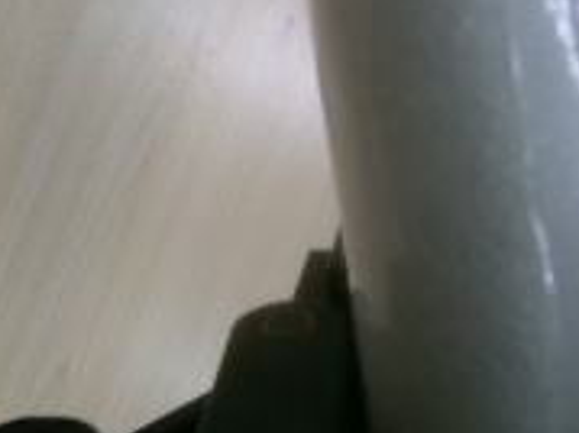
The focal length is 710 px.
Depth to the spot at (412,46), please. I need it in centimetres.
Approximately 6.1 cm.

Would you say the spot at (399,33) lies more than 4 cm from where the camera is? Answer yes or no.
yes

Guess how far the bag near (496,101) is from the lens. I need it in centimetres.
Estimated at 5.9 cm.

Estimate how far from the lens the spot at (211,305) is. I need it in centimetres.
Roughly 42.4 cm.

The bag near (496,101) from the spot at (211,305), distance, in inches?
About 14.7 in.

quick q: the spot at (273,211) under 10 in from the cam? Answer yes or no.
no

